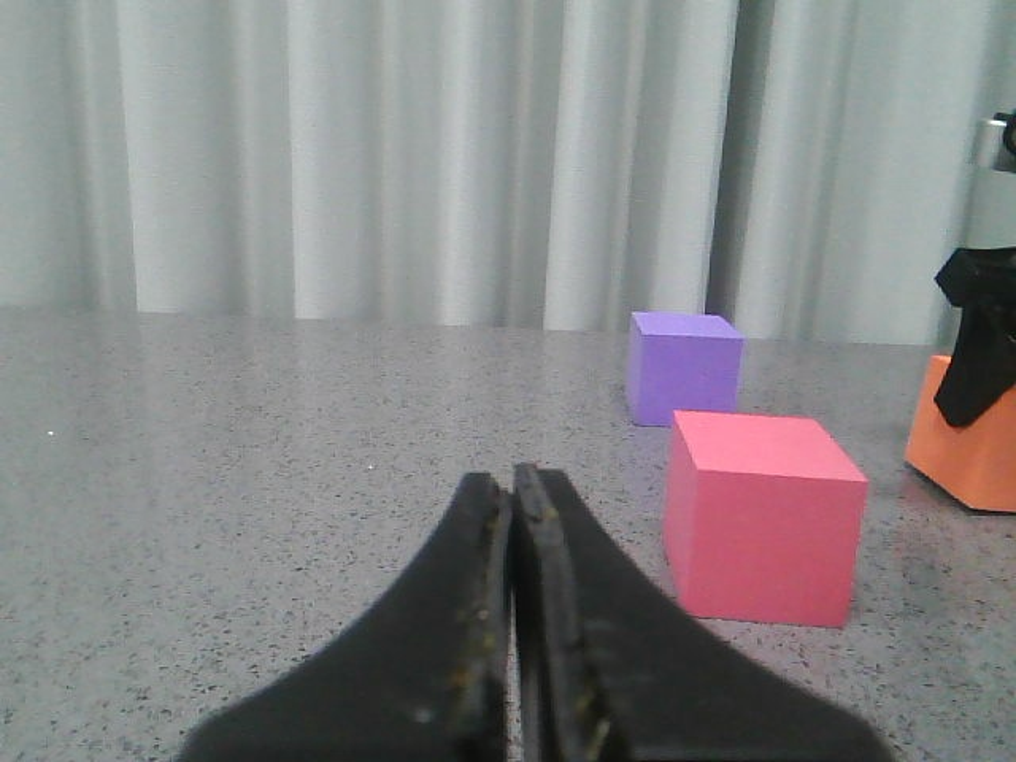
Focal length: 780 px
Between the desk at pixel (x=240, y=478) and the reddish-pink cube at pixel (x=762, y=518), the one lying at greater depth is the desk.
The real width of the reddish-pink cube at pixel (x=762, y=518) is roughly 8 centimetres.
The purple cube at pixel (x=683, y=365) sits 48 centimetres from the camera.
